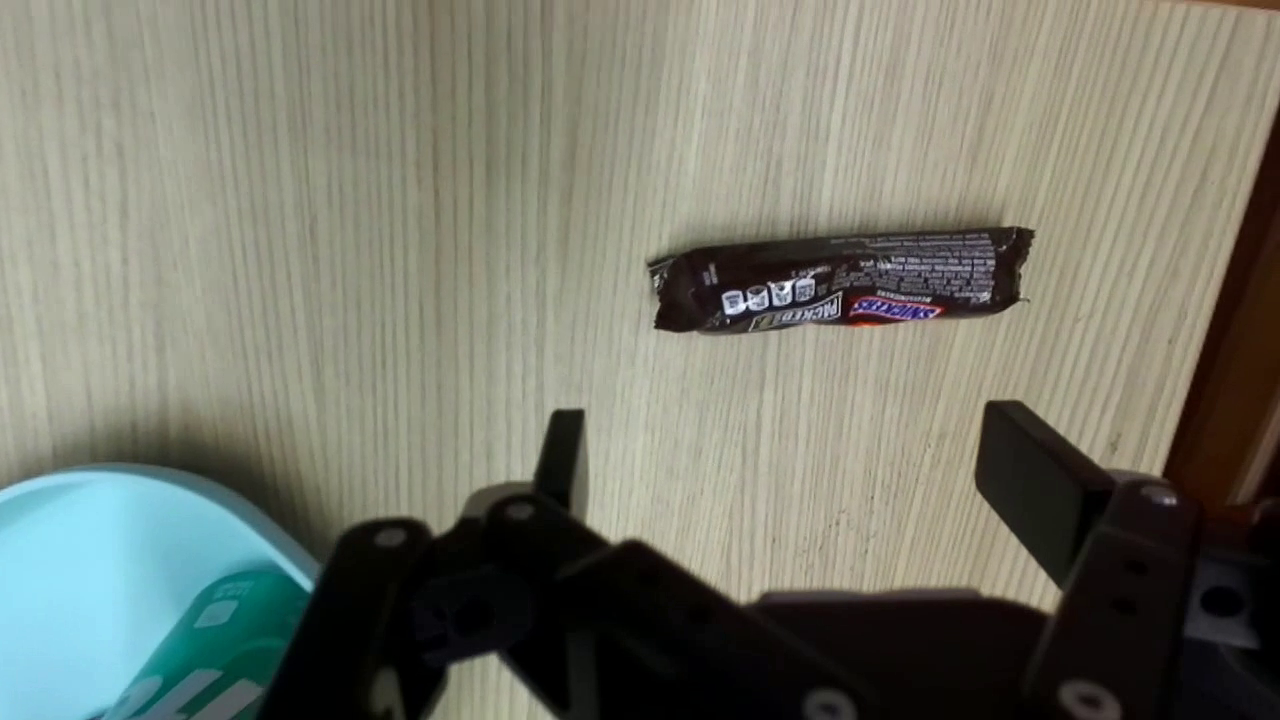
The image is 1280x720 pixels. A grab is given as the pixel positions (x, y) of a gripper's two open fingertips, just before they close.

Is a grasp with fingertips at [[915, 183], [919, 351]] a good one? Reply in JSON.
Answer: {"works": true}

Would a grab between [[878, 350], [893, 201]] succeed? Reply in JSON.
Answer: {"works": true}

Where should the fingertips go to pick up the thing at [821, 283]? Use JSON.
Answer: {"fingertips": [[831, 350], [838, 202]]}

